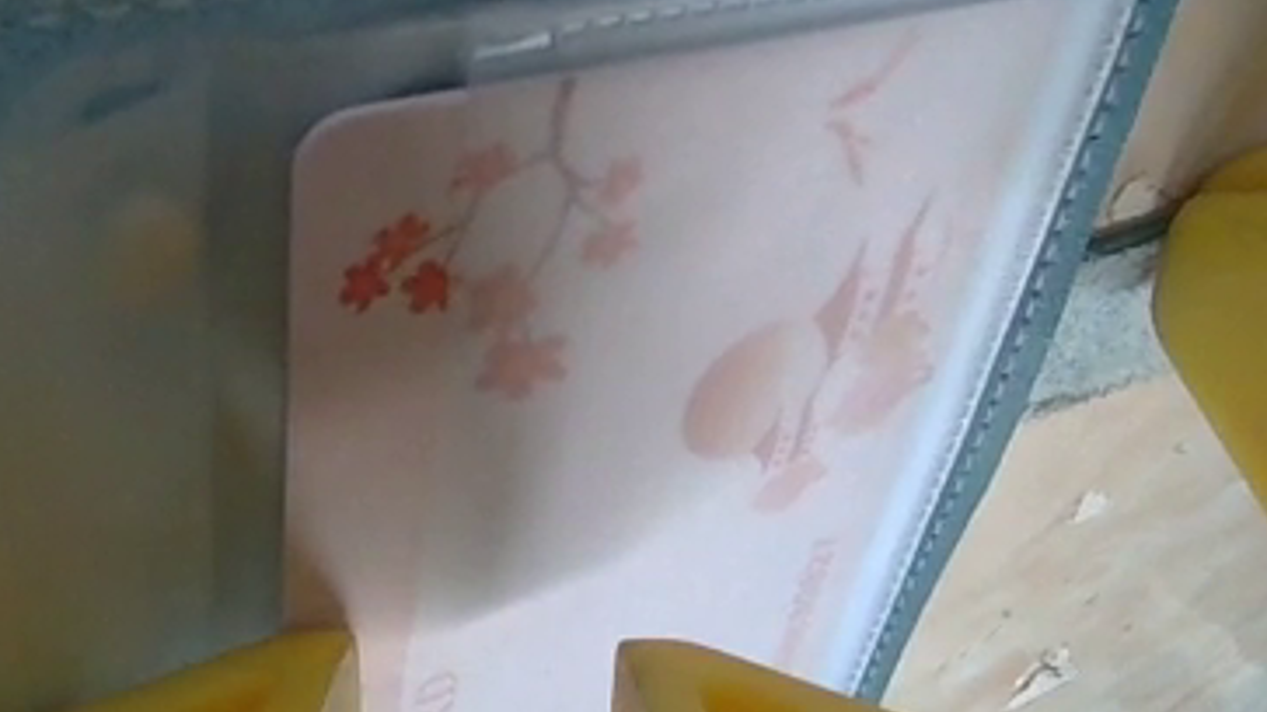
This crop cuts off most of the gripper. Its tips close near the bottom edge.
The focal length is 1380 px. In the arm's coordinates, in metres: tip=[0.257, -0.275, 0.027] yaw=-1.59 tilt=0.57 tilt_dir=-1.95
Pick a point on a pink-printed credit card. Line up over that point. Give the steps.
Pink-printed credit card: pixel (643, 326)
Going straight down, the gripper lands at: (437, 626)
Gap right in the image ≈ 0.017 m
Gap up in the image ≈ 0.022 m
Image right, in the arm's axes = (cos(yaw), sin(yaw)) = (cos(-1.59), sin(-1.59)) = (-0.019, -1.000)
Image up, in the arm's axes = (-sin(yaw), cos(yaw)) = (1.000, -0.019)
Move = gap right * image right + gap up * image up = 0.017 * (-0.019, -1.000) + 0.022 * (1.000, -0.019) = (0.022, -0.017) m
Goal = tip + move = (0.257, -0.275) + (0.022, -0.017) = (0.279, -0.292) m
Length of the move = sqrt(0.022^2 + (-0.017)^2) = 0.028 m
Lined up to begin with (within 0.02 m)? 0.028 >= 0.02, so no
